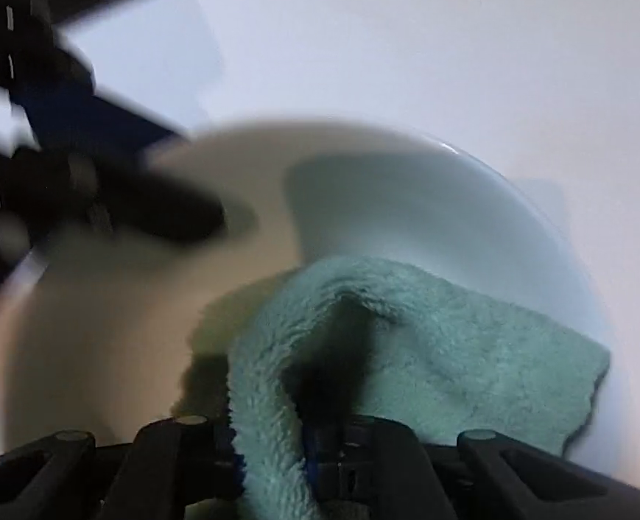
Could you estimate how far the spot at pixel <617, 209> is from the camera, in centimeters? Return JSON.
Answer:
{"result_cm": 23.9}
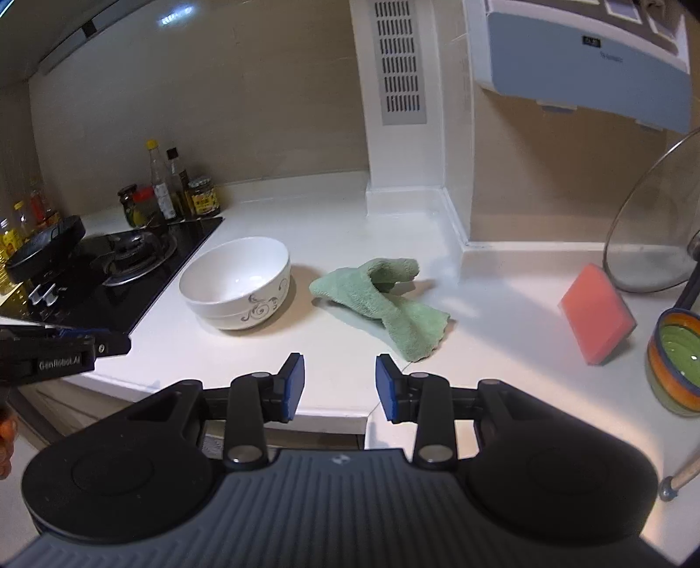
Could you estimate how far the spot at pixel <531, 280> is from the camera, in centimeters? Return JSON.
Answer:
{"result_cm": 43.1}
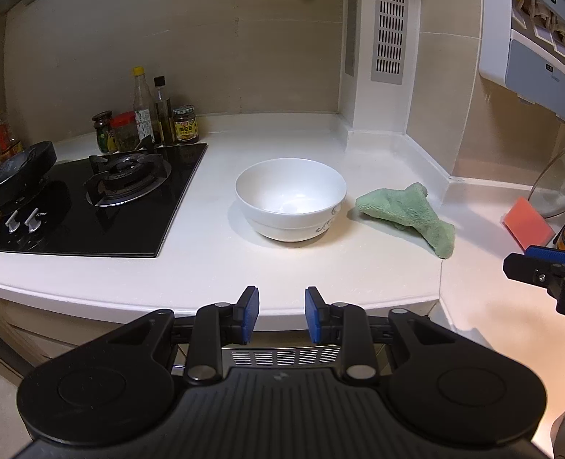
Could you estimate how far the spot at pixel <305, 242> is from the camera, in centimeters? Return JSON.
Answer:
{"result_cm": 39.2}
